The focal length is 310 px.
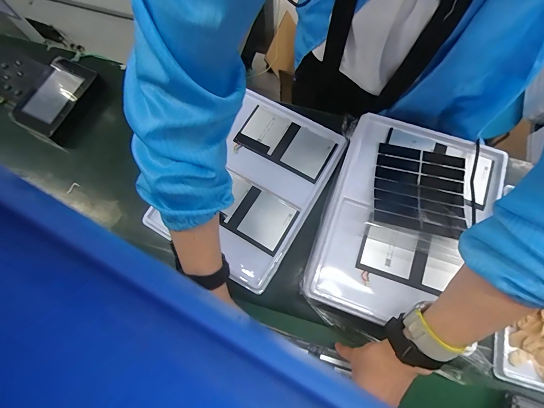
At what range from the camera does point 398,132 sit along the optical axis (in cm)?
53.2

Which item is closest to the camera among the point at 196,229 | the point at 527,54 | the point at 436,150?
the point at 196,229

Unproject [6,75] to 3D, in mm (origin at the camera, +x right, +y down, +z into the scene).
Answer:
(-567, -274, 651)

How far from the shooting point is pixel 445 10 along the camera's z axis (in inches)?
14.51

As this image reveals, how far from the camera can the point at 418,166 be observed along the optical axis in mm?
510

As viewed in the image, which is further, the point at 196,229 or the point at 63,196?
the point at 63,196

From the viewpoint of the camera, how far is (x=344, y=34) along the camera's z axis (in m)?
0.477

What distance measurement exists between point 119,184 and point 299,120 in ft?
1.256

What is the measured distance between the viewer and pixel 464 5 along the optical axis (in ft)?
1.178

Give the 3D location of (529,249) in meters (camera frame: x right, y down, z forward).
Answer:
(0.212, 0.037, 0.255)

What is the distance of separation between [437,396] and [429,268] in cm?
24.6

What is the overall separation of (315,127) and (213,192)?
1.041ft

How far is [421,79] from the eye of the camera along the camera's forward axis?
18.06 inches

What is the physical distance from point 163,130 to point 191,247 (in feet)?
0.473

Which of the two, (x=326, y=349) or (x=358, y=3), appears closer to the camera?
(x=358, y=3)

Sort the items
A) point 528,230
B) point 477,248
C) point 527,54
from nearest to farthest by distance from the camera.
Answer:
1. point 528,230
2. point 477,248
3. point 527,54

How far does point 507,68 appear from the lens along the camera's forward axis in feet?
1.449

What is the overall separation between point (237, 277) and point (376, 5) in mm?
442

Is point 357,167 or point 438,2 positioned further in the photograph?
point 357,167

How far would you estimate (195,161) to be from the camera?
12.40 inches

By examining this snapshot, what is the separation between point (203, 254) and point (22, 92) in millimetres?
586

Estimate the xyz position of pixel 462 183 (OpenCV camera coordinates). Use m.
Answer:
(0.308, -0.034, 0.501)

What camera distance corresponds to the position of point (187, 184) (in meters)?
0.321
